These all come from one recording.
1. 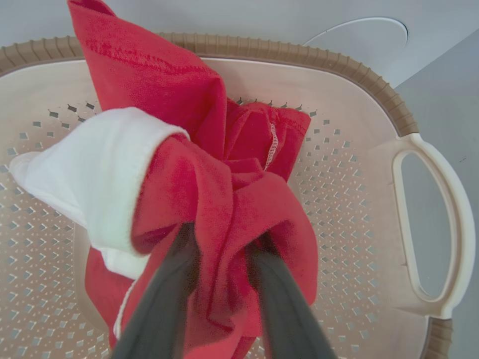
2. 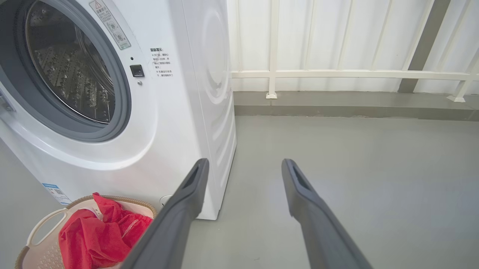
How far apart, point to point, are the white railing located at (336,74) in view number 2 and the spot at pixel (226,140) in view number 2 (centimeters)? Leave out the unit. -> 76.5
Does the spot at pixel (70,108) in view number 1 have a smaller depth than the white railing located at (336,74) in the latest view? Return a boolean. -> True
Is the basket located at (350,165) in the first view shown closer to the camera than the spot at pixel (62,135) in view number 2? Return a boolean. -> True
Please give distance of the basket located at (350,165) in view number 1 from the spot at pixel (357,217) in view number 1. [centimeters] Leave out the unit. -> 4.1
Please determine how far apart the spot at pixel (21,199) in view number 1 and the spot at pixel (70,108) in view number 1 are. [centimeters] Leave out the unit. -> 8.5
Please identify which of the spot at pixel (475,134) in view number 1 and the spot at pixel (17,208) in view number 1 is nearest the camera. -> spot at pixel (17,208) in view number 1
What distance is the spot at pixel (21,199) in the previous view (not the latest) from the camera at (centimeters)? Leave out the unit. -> 17.2
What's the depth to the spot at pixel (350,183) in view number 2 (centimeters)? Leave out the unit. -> 62.2
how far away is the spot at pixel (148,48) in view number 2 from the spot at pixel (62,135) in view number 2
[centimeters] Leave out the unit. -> 36.8
